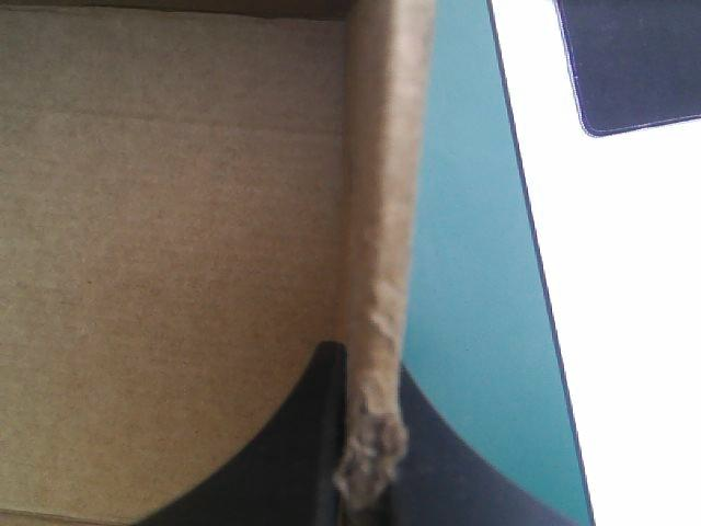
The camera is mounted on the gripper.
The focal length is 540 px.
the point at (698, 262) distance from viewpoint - 24.5 centimeters
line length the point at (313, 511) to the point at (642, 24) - 26.7 centimeters
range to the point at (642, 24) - 25.0 centimeters
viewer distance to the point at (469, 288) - 23.9 centimeters
